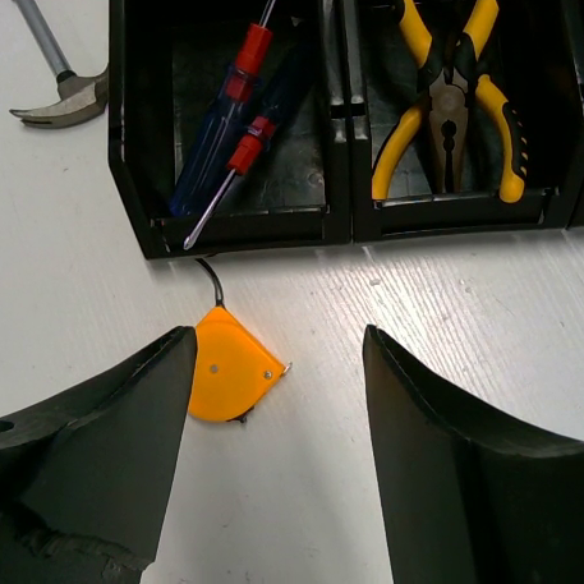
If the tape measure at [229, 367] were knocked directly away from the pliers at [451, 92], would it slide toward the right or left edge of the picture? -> left
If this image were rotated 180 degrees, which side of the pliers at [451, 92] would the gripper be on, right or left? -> right
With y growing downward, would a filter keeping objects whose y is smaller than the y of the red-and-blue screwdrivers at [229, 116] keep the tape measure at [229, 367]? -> no
